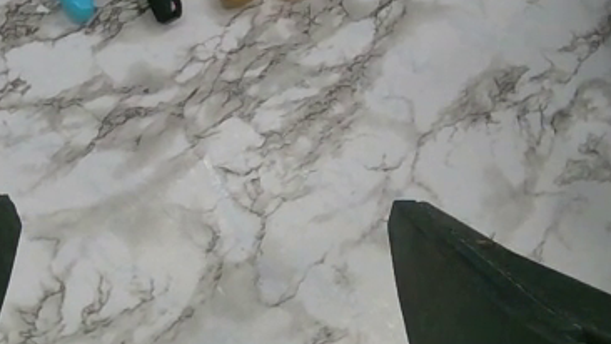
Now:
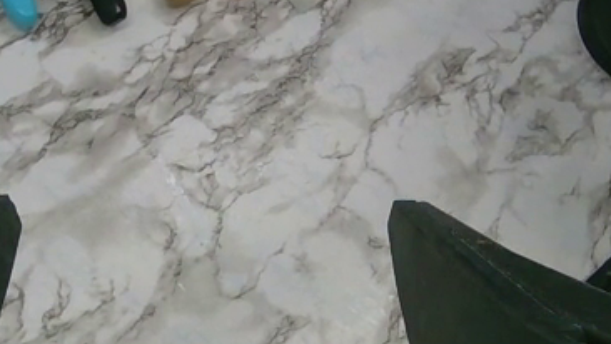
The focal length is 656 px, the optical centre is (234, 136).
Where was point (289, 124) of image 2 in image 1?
[337, 133]
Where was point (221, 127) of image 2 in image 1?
[268, 132]
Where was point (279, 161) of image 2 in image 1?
[325, 170]
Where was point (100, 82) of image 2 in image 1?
[151, 80]
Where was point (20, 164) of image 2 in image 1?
[68, 157]
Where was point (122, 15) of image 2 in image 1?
[177, 14]
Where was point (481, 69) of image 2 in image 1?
[534, 88]
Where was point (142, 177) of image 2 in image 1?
[188, 178]
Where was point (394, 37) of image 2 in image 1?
[447, 51]
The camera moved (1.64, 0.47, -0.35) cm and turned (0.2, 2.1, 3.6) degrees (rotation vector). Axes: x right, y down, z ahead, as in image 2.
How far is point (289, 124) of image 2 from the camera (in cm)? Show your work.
Same point in image 1: (337, 133)
Lens distortion: small
With the camera's turn undone = (337, 133) rotated by (-0.2, -2.1, -3.6) degrees = (312, 130)
Shift in x = 312 − 289 = 23 px
Pixels from centre = 312 − 234 = 78 px
Depth = (focal length × move right − pixels from centre × move ahead) ÷ shift = (656 × 1.64 − 78 × (-0.35)) ÷ 23 = (1075.84 − (-27.3)) ÷ 23 = 1103.14 ÷ 23 = 48.0 cm
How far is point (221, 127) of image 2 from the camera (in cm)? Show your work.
Same point in image 1: (268, 132)
Lens distortion: small
With the camera's turn undone = (268, 132) rotated by (-0.2, -2.1, -3.6) degrees = (244, 133)
Shift in x = 244 − 221 = 23 px
Pixels from centre = 244 − 234 = 10 px
Depth = (focal length × move right − pixels from centre × move ahead) ÷ shift = (656 × 1.64 − 10 × (-0.35)) ÷ 23 = (1075.84 − (-3.5)) ÷ 23 = 1079.34 ÷ 23 = 46.9 cm
